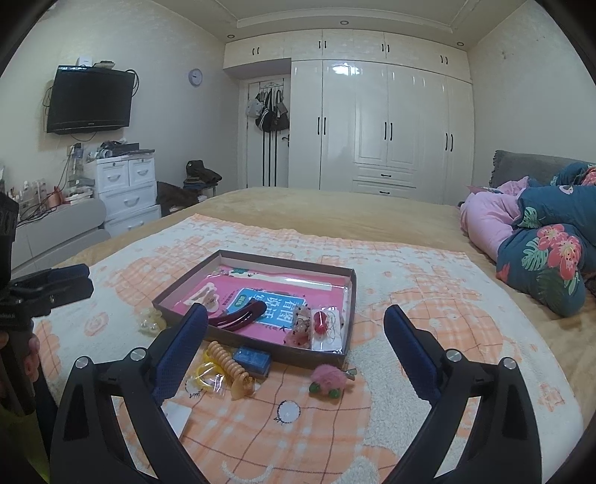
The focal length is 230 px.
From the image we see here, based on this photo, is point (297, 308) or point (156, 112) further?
point (156, 112)

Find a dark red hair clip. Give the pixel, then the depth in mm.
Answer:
(237, 317), 323 mm

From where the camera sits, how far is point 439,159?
87.36 inches

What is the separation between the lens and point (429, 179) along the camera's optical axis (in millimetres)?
2338

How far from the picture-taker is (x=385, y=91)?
2.112 metres

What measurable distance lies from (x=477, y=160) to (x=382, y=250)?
2.602 metres

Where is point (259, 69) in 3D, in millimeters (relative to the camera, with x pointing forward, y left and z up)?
(2549, 516, 2522)

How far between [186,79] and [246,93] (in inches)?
52.64

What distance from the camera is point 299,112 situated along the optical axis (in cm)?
247.0

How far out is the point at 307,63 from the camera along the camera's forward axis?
7.192ft

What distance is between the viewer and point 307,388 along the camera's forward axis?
0.230 meters

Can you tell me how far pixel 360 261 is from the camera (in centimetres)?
53.7

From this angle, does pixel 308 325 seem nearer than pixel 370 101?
Yes

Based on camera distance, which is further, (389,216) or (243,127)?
(243,127)

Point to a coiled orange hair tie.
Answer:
(231, 367)

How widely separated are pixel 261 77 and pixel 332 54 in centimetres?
127.7

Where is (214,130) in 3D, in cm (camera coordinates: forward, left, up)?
(265.1, 108.3, 154.1)

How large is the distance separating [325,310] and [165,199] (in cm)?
177.6

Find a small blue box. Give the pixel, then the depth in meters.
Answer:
(253, 359), 0.248 meters

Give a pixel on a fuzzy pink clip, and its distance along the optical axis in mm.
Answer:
[330,379], 215 mm

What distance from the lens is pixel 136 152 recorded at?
1.268m
